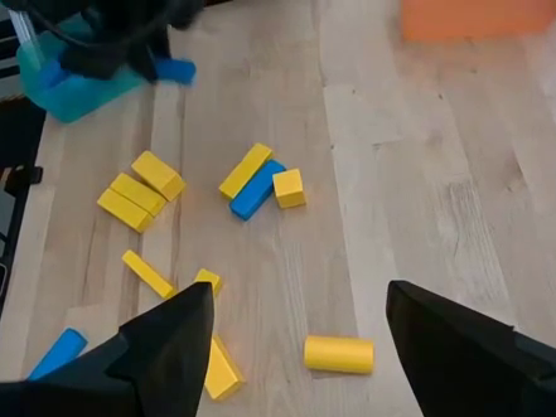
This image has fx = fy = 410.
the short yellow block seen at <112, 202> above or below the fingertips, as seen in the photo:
above
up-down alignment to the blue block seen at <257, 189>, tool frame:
down: 2.6 inches
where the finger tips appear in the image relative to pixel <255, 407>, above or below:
above
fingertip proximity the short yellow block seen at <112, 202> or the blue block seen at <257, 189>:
the blue block
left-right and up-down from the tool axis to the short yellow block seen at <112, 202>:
left: 7.8 inches, down: 3.6 inches
